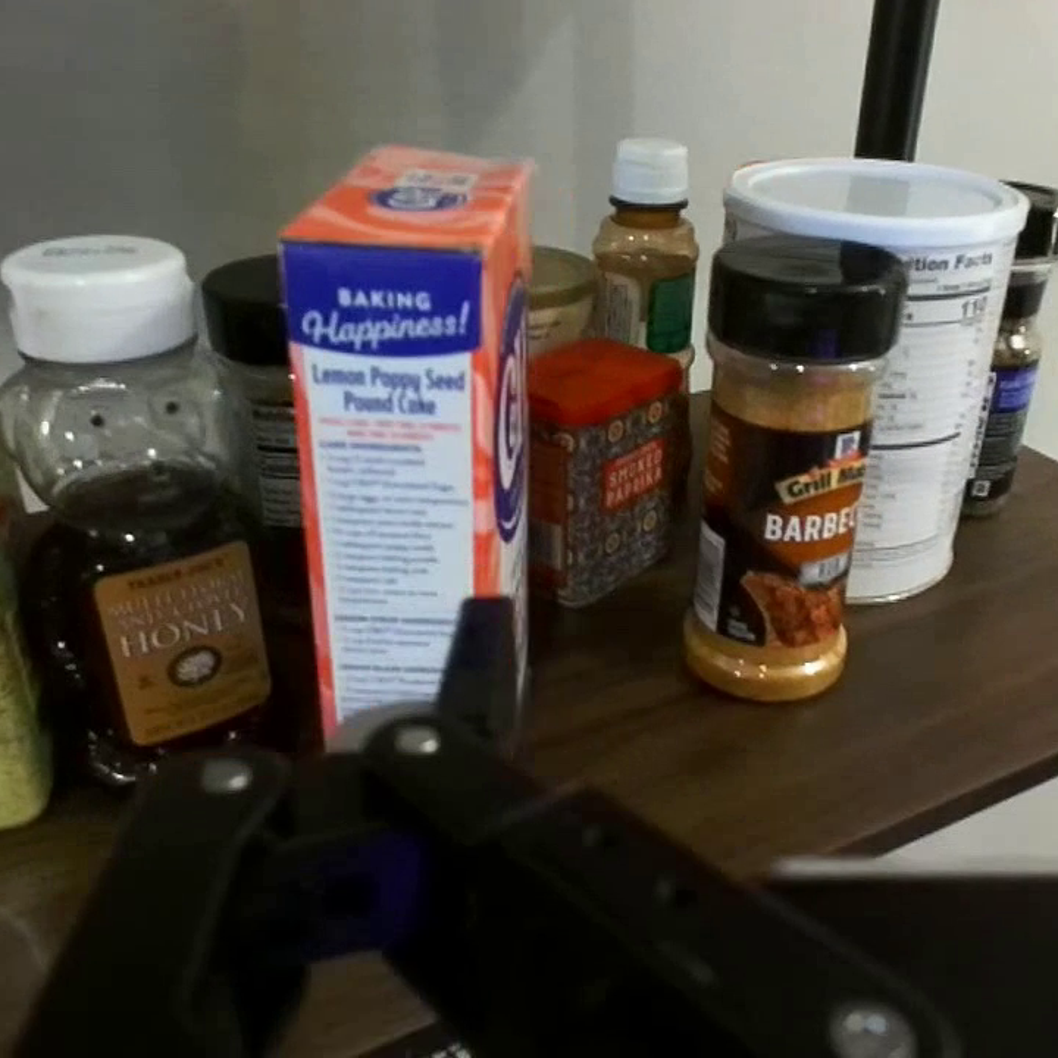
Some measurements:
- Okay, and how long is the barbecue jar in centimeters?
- That's around 14.4cm.
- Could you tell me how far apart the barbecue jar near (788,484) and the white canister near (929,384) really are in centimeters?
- Estimated: 8.0cm.
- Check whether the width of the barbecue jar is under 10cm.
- Yes
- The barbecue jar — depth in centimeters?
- 31.0cm.
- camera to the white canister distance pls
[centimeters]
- Looks like 35.7cm.
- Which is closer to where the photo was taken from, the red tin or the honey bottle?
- The honey bottle is closer to the camera.
